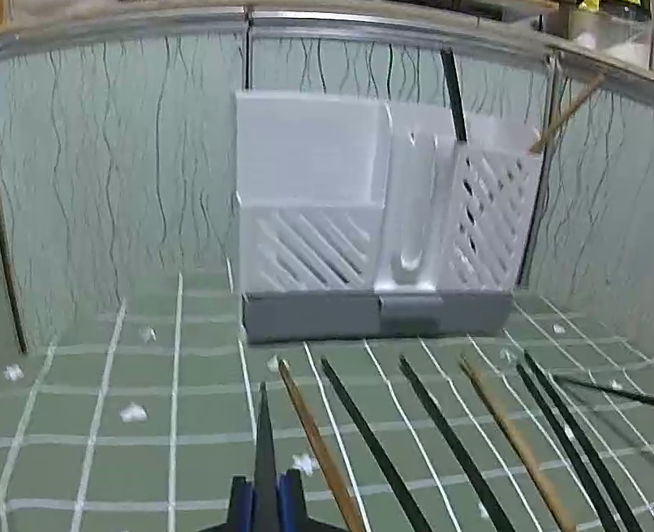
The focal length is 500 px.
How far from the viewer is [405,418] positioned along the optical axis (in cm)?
30.6

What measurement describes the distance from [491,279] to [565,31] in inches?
29.63

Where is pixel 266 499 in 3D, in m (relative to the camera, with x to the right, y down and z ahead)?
(-0.013, 0.053, 0.104)

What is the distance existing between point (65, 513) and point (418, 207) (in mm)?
309

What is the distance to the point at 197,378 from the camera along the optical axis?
0.324 m

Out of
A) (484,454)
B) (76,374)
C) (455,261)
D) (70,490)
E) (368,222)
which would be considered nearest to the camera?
(70,490)

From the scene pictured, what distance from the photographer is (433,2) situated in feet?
3.031

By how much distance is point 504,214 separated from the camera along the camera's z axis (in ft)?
1.274

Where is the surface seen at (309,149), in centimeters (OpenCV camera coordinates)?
(-1.1, -8.4, 35.3)

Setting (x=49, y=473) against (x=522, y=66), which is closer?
(x=49, y=473)

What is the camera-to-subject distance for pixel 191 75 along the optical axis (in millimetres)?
684

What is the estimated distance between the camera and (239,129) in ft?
1.114

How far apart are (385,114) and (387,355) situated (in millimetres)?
179

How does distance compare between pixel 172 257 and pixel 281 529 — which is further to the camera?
pixel 172 257

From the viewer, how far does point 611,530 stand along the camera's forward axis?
0.748ft

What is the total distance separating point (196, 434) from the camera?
0.271m

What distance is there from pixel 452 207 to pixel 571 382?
173 millimetres

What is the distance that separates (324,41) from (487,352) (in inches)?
19.43

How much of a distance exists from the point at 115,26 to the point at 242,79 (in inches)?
8.47

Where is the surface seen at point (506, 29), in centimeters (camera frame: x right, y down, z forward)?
(27.1, -36.1, 65.3)

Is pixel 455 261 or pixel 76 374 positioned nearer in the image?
pixel 76 374

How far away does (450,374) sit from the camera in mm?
363

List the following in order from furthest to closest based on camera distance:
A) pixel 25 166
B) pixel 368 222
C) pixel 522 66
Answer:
1. pixel 25 166
2. pixel 522 66
3. pixel 368 222
